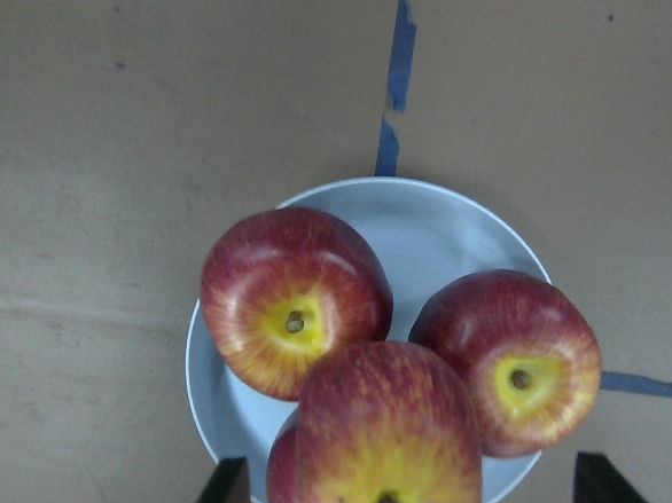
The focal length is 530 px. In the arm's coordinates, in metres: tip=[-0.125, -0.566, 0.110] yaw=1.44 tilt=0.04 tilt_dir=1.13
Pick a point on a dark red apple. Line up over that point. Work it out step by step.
Dark red apple: pixel (523, 350)
Going straight down, the gripper lands at: (408, 468)
Error right in the image ≈ 0.047 m
Error up in the image ≈ 0.025 m
Image right, in the arm's axes = (cos(yaw), sin(yaw)) = (cos(1.44), sin(1.44)) = (0.130, 0.991)
Image up, in the arm's axes = (-sin(yaw), cos(yaw)) = (-0.991, 0.130)
Move = error right × image right + error up × image up = 0.047 × (0.130, 0.991) + 0.025 × (-0.991, 0.130) = (-0.019, 0.050) m
Goal = tip + move = (-0.125, -0.566) + (-0.019, 0.050) = (-0.144, -0.516) m
Length of the move = √((-0.019)² + 0.050²) = 0.053 m
Lined up before the move (within 0.02 m)? 0.053 ≥ 0.02, so no
